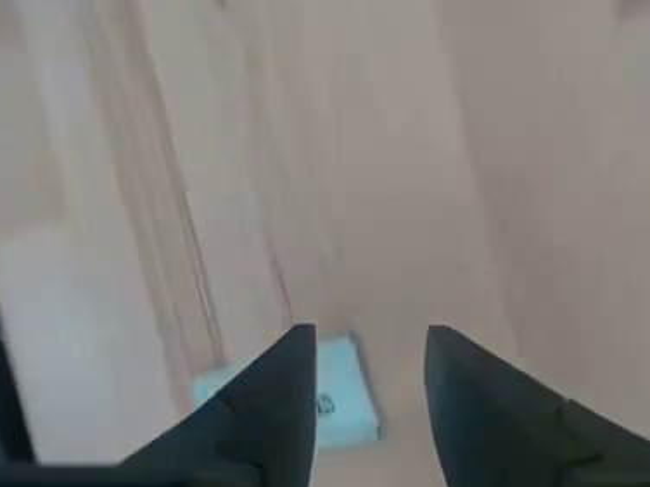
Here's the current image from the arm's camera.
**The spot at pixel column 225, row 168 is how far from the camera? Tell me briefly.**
18.8 cm or so.

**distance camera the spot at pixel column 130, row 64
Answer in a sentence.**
It's 19.3 cm away.

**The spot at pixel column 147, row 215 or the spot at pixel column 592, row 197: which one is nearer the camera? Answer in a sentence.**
The spot at pixel column 592, row 197 is closer to the camera.

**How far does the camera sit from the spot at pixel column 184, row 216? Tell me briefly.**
Depth: 19.4 cm.

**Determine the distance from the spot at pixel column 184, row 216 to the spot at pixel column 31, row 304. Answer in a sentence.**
I'd say 7.6 cm.

